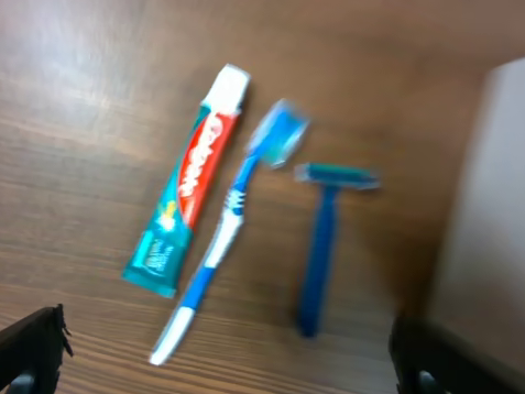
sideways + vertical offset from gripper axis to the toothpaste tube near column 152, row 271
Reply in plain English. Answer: You'd move 4.8 cm left and 6.8 cm down.
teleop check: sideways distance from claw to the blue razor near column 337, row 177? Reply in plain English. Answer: Something like 6.4 cm right.
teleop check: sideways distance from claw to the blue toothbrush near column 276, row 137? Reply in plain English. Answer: Something like 2.8 cm right.
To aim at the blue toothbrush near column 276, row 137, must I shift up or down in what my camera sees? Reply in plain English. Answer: Move up in the image.
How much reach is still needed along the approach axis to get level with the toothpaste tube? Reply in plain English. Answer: Around 11.1 cm forward.
